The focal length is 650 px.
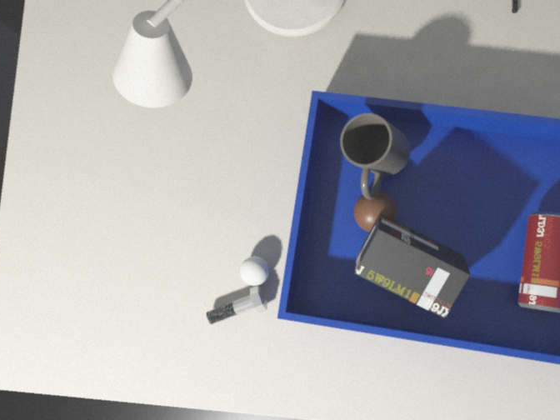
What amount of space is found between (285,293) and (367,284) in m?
0.125

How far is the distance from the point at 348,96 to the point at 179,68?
22.2 cm

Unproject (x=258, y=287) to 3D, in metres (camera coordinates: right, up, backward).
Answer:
(-0.029, -0.106, -0.894)

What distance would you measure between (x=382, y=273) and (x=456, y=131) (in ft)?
0.812

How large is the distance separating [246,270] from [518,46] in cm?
48.8

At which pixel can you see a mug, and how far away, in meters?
(371, 146), 0.880 meters

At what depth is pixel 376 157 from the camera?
2.873 feet

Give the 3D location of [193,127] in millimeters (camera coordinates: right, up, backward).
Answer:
(-125, 121, -954)

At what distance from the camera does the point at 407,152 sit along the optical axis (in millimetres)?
849

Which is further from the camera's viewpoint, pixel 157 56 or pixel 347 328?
pixel 347 328

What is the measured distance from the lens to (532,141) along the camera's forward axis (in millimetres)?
872

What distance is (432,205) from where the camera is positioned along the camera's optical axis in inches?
34.80

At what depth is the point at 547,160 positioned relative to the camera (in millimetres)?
866

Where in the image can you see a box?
(412, 266)

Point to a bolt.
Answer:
(239,307)

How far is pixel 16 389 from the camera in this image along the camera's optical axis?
95.2 cm

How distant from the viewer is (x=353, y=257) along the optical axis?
2.930ft

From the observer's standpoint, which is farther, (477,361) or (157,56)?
(477,361)

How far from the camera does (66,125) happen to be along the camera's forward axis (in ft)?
3.236

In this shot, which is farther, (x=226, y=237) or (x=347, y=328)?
(x=226, y=237)

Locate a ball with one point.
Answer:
(254, 271)
